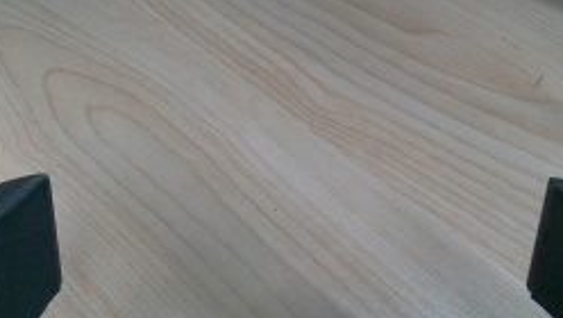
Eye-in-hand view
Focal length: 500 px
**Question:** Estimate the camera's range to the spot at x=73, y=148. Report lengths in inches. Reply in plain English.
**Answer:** 6.9 inches, roughly.

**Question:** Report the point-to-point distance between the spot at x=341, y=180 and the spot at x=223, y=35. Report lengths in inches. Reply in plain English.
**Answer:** 3.6 inches or so.

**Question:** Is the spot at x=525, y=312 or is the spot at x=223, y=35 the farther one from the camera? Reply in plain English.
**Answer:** The more distant is the spot at x=223, y=35.

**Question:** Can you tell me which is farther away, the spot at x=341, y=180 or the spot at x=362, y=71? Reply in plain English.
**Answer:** The spot at x=362, y=71 is farther.

